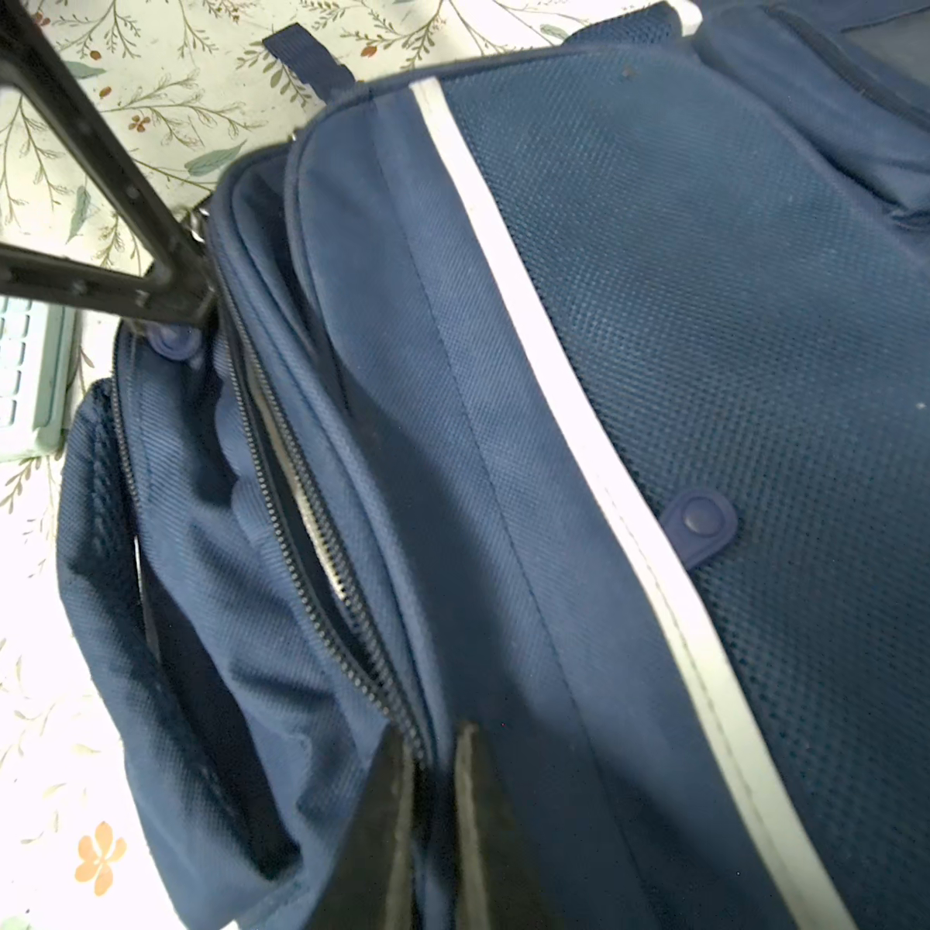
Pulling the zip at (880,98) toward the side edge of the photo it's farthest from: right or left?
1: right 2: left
2: left
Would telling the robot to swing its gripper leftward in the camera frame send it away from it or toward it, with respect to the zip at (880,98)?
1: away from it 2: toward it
1: away from it
